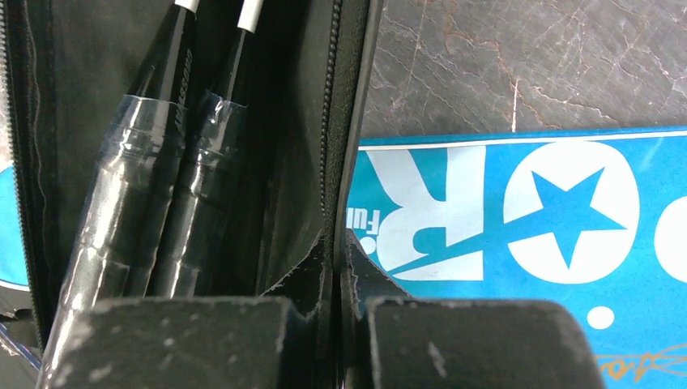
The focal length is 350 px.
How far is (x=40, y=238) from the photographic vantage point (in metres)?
0.121

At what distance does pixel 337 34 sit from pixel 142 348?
0.317 ft

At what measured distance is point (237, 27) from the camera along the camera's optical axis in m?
0.132

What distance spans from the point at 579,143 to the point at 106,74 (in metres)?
0.278

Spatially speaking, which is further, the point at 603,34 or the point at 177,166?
the point at 603,34

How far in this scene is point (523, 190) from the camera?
0.253 m

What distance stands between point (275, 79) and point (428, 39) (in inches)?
5.81

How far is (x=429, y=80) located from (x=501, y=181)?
9.0 centimetres

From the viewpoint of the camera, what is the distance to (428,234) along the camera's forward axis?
0.262m

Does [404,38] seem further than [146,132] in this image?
Yes

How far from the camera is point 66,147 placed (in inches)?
4.87

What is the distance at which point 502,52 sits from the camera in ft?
0.830

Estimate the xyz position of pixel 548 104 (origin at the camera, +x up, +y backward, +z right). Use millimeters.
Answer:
(68, -257, 152)

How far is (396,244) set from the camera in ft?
0.865

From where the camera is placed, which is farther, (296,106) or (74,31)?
(296,106)

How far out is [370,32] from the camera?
9.4 cm

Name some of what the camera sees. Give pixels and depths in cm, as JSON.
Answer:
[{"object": "flat blue cover", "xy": [502, 203], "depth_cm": 25.5}]

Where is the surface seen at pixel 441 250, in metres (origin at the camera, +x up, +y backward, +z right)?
(-0.041, -0.263, 0.075)
